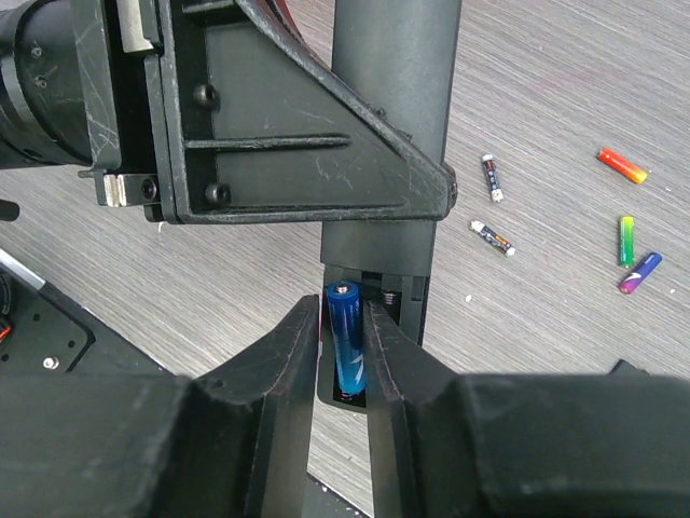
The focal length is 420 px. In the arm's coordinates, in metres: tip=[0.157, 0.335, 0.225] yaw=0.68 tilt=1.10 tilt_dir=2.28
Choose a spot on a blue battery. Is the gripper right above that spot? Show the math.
Blue battery: pixel (343, 294)
Spot straight below the gripper: (338, 309)
Error right in the picture ≈ 0.002 m
Error up in the picture ≈ 0.004 m
Picture right, in the arm's axes = (cos(yaw), sin(yaw)) = (cos(0.68), sin(0.68)) = (0.778, 0.629)
Picture up, in the arm's axes = (-sin(yaw), cos(yaw)) = (-0.629, 0.778)
Move = error right · picture right + error up · picture up = 0.002 · (0.778, 0.629) + 0.004 · (-0.629, 0.778) = (-0.001, 0.004) m
New position = tip + move = (0.157, 0.335) + (-0.001, 0.004) = (0.156, 0.339) m
Length of the move = √((-0.001)² + 0.004²) = 0.004 m
Lined up (within 0.02 m)? 0.004 < 0.02, so yes
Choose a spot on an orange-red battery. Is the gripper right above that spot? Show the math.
Orange-red battery: pixel (611, 159)
Spot straight below the gripper: (338, 309)
Error right in the picture ≈ 0.223 m
Error up in the picture ≈ 0.152 m
Picture right, in the arm's axes = (cos(yaw), sin(yaw)) = (cos(0.68), sin(0.68)) = (0.778, 0.629)
Picture up, in the arm's axes = (-sin(yaw), cos(yaw)) = (-0.629, 0.778)
Move = error right · picture right + error up · picture up = 0.223 · (0.778, 0.629) + 0.152 · (-0.629, 0.778) = (0.078, 0.259) m
New position = tip + move = (0.157, 0.335) + (0.078, 0.259) = (0.235, 0.594) m
Length of the move = √(0.078² + 0.259²) = 0.270 m
Lined up (within 0.02 m)? 0.270 ≥ 0.02, so no
